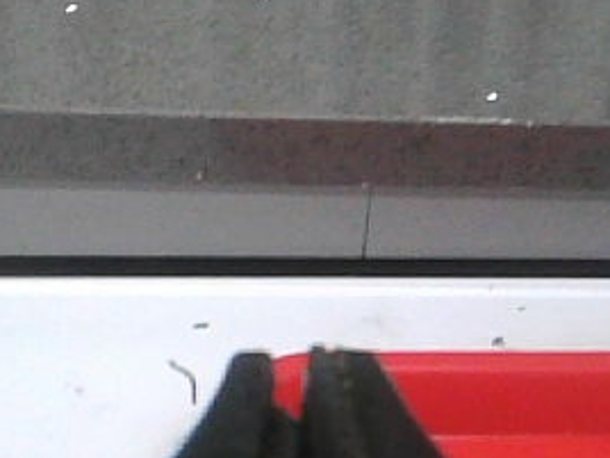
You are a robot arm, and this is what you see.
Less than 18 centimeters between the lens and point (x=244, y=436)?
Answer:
Yes
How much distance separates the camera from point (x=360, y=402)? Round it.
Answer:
11 centimeters, roughly.
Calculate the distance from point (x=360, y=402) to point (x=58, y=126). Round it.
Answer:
The distance is about 46 centimeters.
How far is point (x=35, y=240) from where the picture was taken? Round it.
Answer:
It's roughly 59 centimeters from the lens.
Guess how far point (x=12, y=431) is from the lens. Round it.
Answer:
Its depth is about 48 centimeters.
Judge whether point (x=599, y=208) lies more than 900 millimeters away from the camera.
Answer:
No
